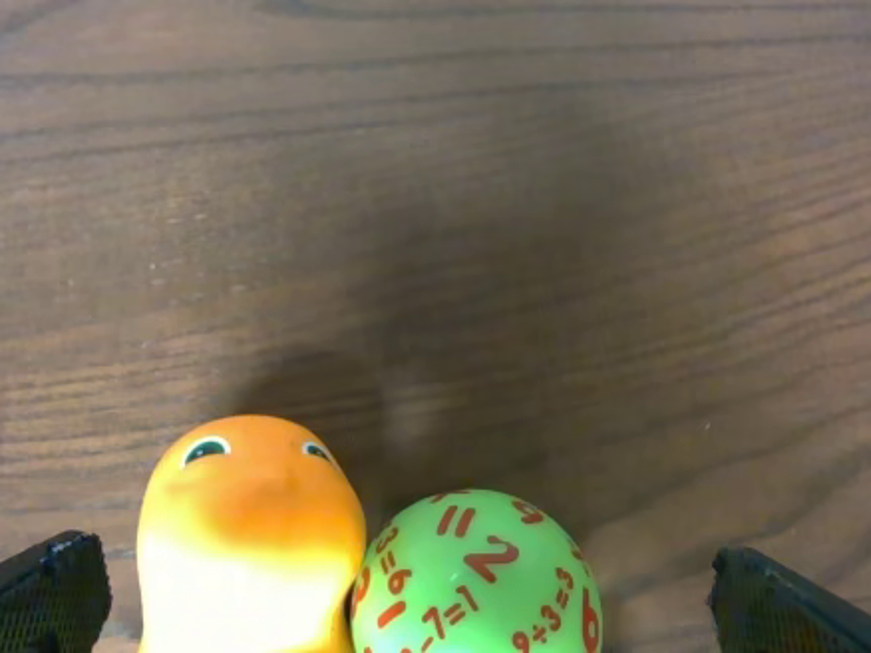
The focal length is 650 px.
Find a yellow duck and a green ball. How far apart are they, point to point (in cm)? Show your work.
Yellow duck: at (253, 520), depth ≈ 15.3 cm
Green ball: at (478, 628), depth ≈ 14.4 cm
Gap across the image ≈ 5.7 cm
Depth gap = 15.3 − 14.4 = 0.9 cm
Straight-line distance = √(gap across the image² + depth gap²) = √(5.7² + 0.9²) = 5.8 cm
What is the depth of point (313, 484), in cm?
16.2
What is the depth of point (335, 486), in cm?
16.7
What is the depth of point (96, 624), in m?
0.10
